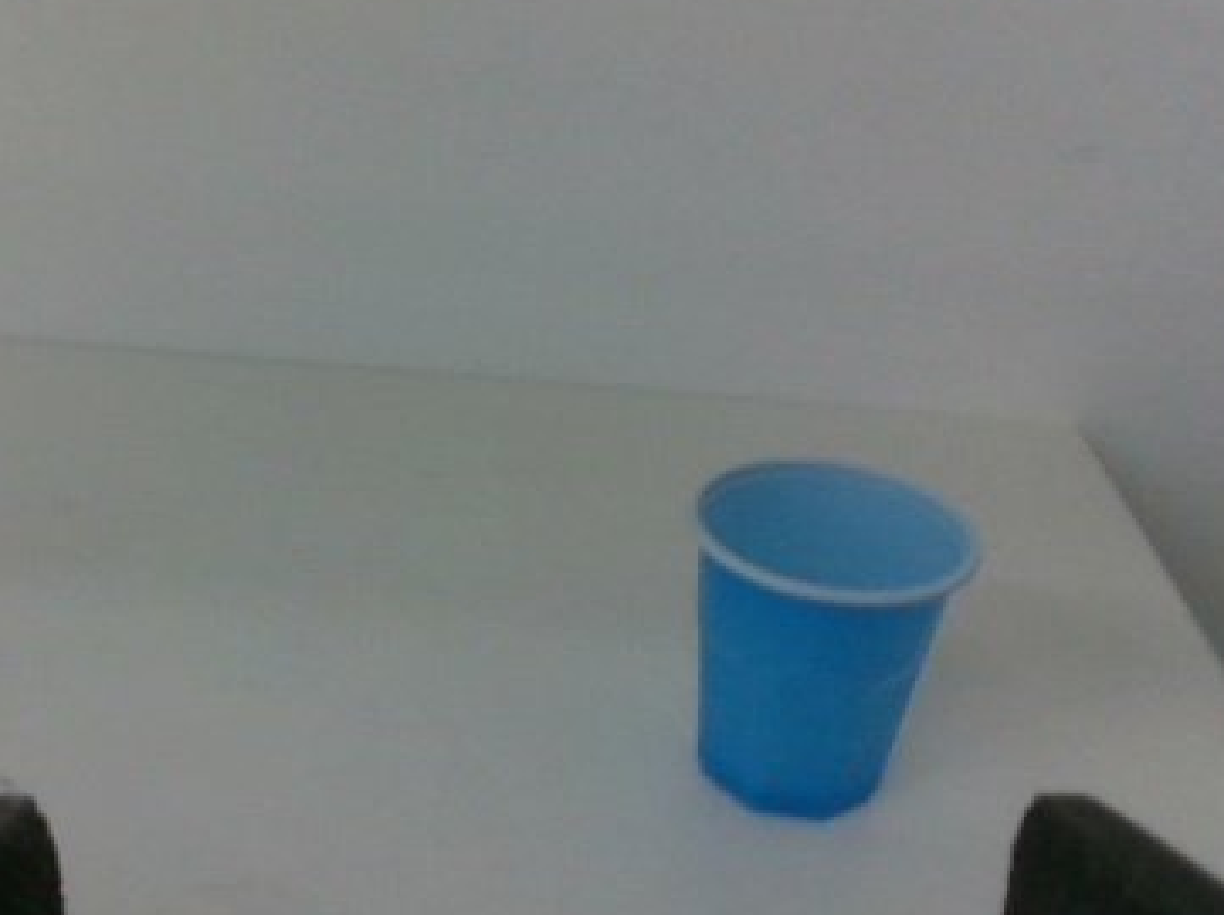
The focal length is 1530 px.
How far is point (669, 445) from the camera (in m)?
0.605
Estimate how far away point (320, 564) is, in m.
0.505
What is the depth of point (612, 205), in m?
0.609
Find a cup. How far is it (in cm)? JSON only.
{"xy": [842, 554], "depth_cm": 40.3}
